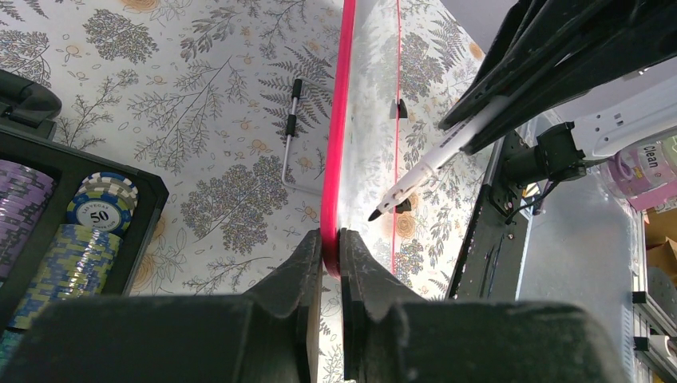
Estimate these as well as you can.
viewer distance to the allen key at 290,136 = 41.0 centimeters.
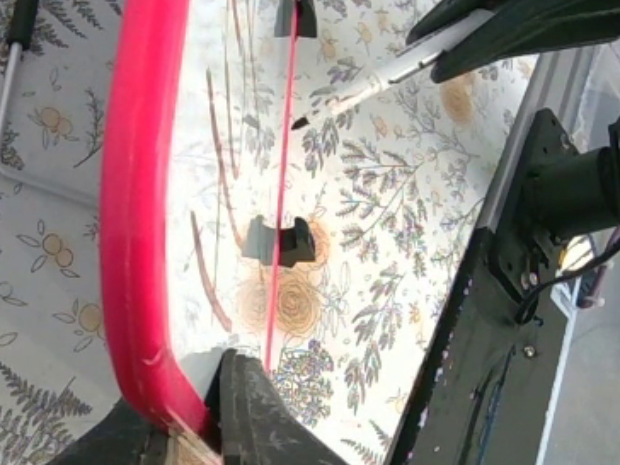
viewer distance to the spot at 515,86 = 67.5 centimeters.
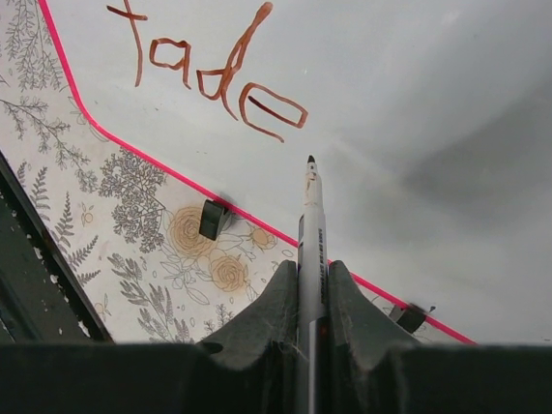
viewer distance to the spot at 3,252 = 37.2 centimeters.
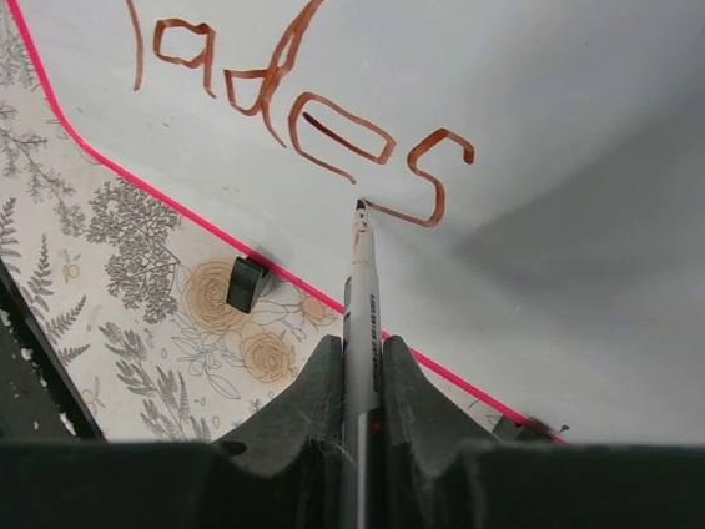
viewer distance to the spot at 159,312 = 30.1 centimeters.
